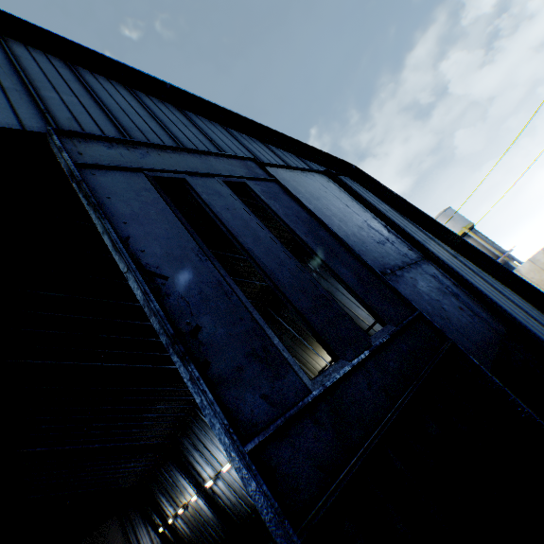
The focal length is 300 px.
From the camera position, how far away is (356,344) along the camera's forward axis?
14.2 feet

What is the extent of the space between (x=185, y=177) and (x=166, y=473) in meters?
35.6

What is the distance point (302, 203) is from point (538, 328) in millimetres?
7784

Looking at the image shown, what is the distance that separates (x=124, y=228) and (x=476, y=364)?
603 centimetres

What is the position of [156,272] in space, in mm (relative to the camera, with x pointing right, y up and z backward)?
(-1379, -8, -3553)

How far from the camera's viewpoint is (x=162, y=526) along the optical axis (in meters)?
35.6

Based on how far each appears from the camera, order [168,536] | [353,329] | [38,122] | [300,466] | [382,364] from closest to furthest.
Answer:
[300,466] < [382,364] < [353,329] < [38,122] < [168,536]

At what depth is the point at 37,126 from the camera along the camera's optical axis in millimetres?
4897

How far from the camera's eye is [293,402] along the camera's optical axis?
3.15 meters

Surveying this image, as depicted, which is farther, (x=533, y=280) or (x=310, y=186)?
(x=533, y=280)

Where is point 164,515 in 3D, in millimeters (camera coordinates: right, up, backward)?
(-12648, -28351, -35289)

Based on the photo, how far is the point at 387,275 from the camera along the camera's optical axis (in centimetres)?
687

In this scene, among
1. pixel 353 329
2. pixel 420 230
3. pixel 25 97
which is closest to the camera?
pixel 353 329

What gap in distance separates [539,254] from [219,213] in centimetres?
3102

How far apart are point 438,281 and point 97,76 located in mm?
10510

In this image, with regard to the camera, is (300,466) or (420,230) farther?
(420,230)

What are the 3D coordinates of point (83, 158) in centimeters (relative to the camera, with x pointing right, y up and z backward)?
(-292, 176, -455)

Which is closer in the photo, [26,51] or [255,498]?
[255,498]

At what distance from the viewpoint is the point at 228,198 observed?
19.0 feet

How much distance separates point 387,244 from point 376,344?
15.1 feet

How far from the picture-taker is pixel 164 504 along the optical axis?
34086mm

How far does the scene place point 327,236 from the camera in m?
6.59

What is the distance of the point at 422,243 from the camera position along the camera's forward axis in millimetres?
9950
